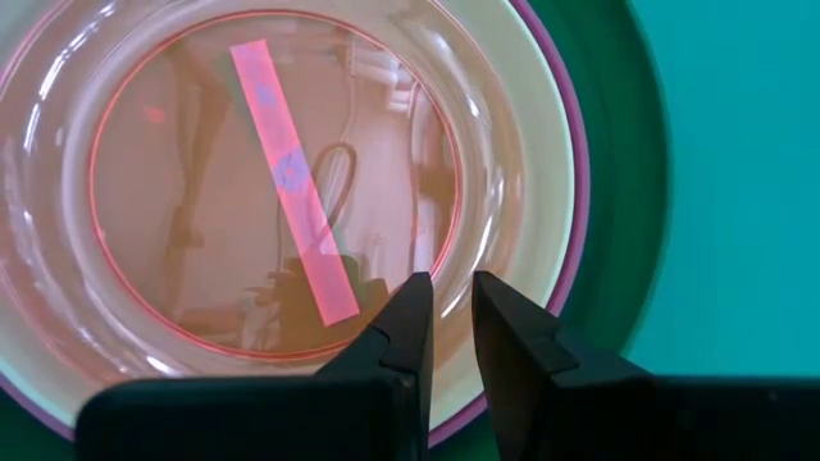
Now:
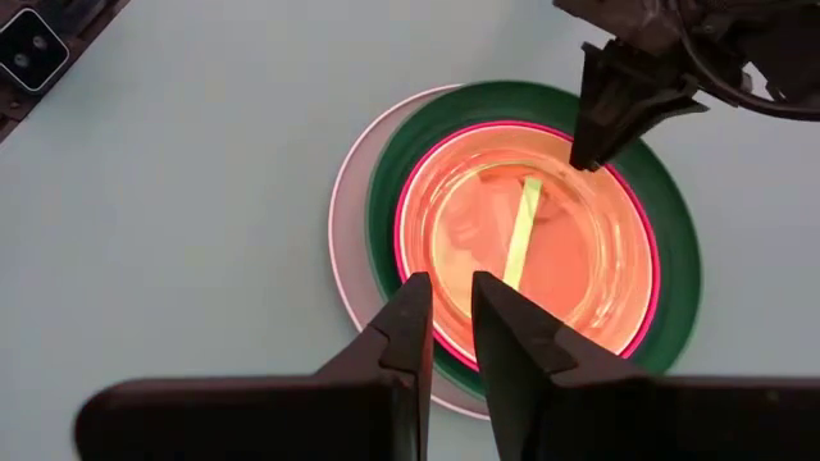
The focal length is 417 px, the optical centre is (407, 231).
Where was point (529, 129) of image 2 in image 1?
out of view
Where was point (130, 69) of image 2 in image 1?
out of view
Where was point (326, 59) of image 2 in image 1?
out of view
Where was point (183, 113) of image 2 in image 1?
out of view
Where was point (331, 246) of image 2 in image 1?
out of view
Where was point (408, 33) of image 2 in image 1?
out of view
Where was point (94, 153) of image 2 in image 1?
out of view
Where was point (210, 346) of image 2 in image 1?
out of view
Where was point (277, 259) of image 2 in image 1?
out of view
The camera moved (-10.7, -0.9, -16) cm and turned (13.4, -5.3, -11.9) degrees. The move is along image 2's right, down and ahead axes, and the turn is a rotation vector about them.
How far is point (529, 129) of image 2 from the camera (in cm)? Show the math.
Match in image 1: out of view, so can't triangulate
Depth: about 33.3 cm
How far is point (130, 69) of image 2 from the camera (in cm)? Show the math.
Match in image 1: out of view, so can't triangulate
Depth: about 33.3 cm
